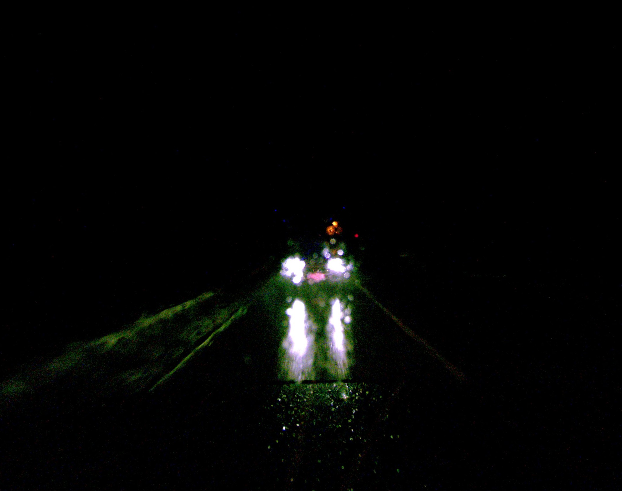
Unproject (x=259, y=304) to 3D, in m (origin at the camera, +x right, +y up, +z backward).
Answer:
(-1.51, -1.73, -7.71)

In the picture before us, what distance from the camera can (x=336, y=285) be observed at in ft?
34.3

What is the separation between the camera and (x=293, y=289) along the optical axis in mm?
10038

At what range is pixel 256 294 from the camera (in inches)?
351

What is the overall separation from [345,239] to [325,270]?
190ft

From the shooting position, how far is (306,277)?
934 centimetres

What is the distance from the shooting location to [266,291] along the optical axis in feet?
31.4

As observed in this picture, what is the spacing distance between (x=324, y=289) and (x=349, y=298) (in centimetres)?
141

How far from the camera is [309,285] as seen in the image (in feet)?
30.7

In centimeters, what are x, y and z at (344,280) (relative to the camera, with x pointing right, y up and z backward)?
(149, -158, -1173)

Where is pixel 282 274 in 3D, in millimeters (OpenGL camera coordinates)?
(-1512, -1579, -14225)

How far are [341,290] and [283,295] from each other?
7.22 feet

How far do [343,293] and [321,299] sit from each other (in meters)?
1.16

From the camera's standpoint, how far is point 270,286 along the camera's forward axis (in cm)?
1052

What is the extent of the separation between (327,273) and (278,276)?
4053 mm

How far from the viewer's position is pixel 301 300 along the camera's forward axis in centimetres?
813

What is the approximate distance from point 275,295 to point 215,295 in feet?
6.35

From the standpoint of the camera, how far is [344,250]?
168ft
